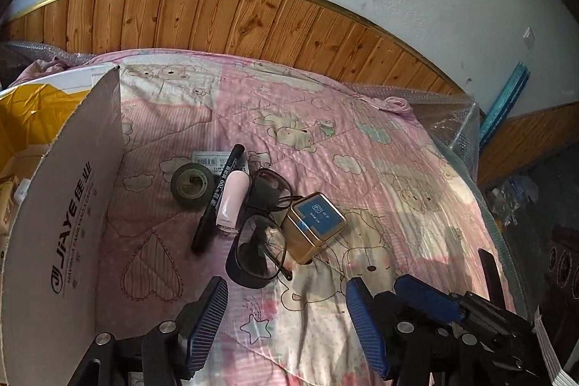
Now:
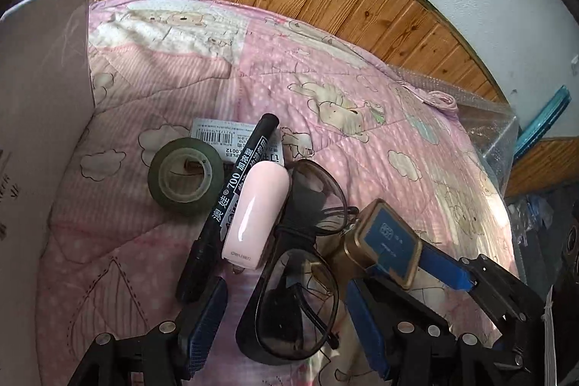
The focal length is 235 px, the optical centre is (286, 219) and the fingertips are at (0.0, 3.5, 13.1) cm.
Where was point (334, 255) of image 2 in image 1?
[283, 223]
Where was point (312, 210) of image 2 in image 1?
[268, 195]
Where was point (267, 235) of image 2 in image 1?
[239, 209]
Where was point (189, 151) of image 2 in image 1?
[192, 171]
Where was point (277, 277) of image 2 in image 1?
[249, 236]
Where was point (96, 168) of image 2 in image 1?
[135, 185]
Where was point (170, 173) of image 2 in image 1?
[182, 184]
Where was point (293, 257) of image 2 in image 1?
[258, 223]
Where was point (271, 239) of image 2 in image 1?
[242, 211]
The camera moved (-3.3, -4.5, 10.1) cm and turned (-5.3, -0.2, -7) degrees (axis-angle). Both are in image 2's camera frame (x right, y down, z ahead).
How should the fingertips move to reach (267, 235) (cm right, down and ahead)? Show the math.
Same point in image 1: (239, 209)
Lens distortion: small
With the camera's turn undone = (239, 209) rotated by (5.3, 0.2, 7) degrees = (242, 181)
Shift in y = 181 - 235 = -54 px
Pixels from centre = 181 - 219 = -38 px
Depth = (focal length · move down - pixels from centre · move ahead) / shift = (235 · (-4.5) - (-38) · 10.1) / (-54) = (-1057.5 - (-383.8)) / (-54) = -673.7 / (-54) = 12.5 cm
Right of the camera = (x - centre x) · depth / focal length = (267 - 286) · 12.5 / 235 = -1.0 cm
Down from the camera = (y - centre y) · depth / focal length = (235 - 219) · 12.5 / 235 = 0.9 cm
Offset = (right, down, depth) - fingertips = (-1.0, 0.9, 12.5) - (0.0, 3.5, 13.1) = (-1.0, -2.6, -0.6) cm
Between the fingers? no
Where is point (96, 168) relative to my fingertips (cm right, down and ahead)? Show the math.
Same point in image 1: (135, 185)
Lens distortion: too large to triangulate
Estimated depth ≈ 11.9 cm
Right of the camera ≈ -13.0 cm
Down from the camera ≈ -3.5 cm
Offset = (right, down, depth) - fingertips = (-13.0, -3.5, 11.9) - (0.0, 3.5, 13.1) = (-13.0, -7.0, -1.2) cm
Between the fingers? no
